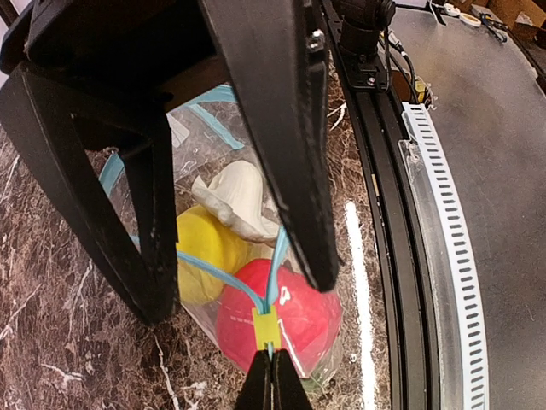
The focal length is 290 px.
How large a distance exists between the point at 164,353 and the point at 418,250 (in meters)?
0.298

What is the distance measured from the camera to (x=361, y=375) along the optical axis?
0.249 m

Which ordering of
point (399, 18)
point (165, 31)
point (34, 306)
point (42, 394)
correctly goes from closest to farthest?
point (165, 31), point (42, 394), point (34, 306), point (399, 18)

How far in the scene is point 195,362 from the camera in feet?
0.862

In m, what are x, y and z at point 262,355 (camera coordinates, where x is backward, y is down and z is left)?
(-0.084, 0.047, 0.001)

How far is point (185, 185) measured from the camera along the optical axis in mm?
345

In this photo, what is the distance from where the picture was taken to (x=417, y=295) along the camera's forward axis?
11.11 inches

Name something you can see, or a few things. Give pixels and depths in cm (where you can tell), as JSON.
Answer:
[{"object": "red fruit", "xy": [294, 312]}, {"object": "blue zipper strip", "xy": [214, 271]}, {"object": "clear zip-top bag", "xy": [213, 153]}, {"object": "yellow fruit", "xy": [204, 248]}, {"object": "yellow slider", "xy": [266, 330], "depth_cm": 8.8}]

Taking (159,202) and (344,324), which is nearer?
(159,202)

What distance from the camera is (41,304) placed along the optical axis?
0.288 m

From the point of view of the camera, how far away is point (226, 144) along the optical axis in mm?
366

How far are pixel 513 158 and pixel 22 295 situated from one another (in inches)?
29.44

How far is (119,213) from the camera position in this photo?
0.328 metres

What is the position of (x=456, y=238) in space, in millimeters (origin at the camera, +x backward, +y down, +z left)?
(-297, 39, -228)

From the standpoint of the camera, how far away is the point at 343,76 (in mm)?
410

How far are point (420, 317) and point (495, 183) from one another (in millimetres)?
223

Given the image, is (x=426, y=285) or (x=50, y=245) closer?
(x=426, y=285)

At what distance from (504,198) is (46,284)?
24.80 inches
